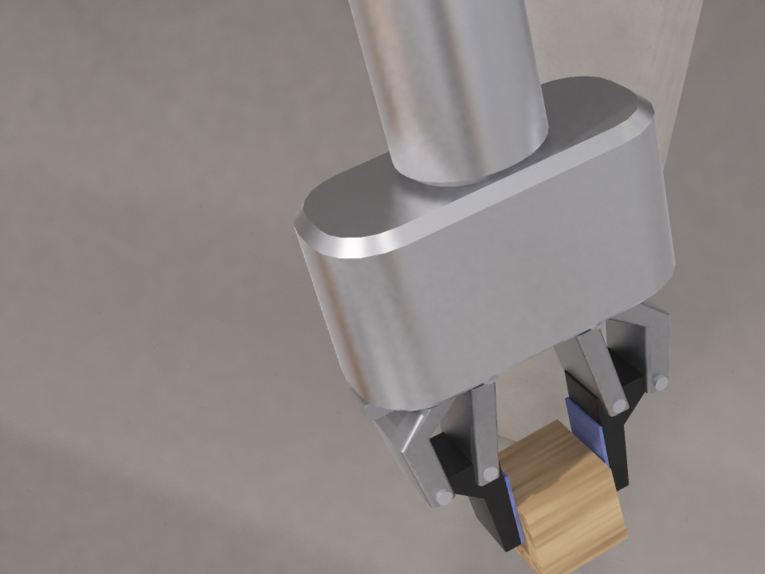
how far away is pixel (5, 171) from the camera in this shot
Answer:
~210.5 centimeters
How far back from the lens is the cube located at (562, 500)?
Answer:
~35.4 centimeters
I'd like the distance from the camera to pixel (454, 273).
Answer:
~29.4 centimeters
